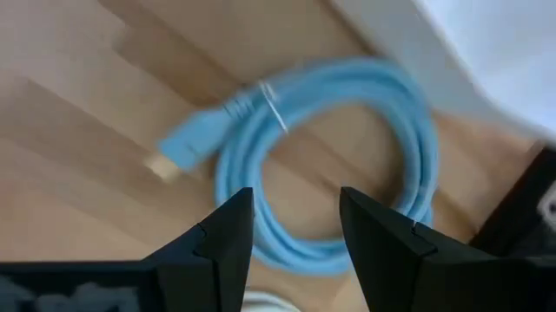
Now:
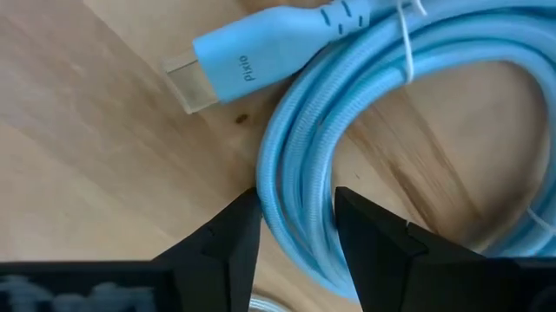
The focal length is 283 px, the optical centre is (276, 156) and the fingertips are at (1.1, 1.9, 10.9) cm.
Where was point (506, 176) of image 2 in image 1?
[387, 165]
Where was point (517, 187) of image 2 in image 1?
[396, 171]
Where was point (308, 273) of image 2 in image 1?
[279, 266]
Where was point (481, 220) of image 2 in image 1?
[383, 194]
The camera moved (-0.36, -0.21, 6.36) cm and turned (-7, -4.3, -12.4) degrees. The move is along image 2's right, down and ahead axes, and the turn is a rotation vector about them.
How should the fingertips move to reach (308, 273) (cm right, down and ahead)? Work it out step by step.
In image 1: (279, 266)
Lens distortion: small
Without the rotation = (279, 266) rotated by (7, 4.3, 12.4) degrees = (280, 229)
Disparity in y = 229 − 273 = -44 px
Pixels from centre = 229 − 156 = 73 px
Depth = (focal length × move down − pixels from centre × move ahead) ÷ disparity = (283 × (-0.21) − 73 × 6.36) ÷ (-44) = (-59.43 − 464.28) ÷ (-44) = -523.71 ÷ (-44) = 11.9 cm
Right of the camera = (x − centre x) × depth ÷ focal length = (308 − 276) × 11.9 ÷ 283 = 1.3 cm
Down from the camera = (y − centre y) × depth ÷ focal length = (273 − 156) × 11.9 ÷ 283 = 4.9 cm
Offset = (right, down, depth) − fingertips = (1.3, 4.9, 11.9) − (1.1, 1.9, 10.9) = (0.2, 3.0, 1.0) cm
If I closed now, would that point be between the fingertips? no
